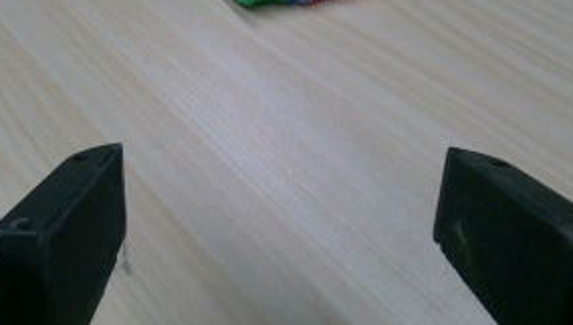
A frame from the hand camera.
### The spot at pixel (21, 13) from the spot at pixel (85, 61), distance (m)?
0.053

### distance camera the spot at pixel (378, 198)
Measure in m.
0.166

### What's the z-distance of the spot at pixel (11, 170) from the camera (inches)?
6.4

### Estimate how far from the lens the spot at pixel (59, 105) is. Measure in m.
0.179

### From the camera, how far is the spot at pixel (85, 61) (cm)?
19.1

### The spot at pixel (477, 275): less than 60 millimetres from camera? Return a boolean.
False

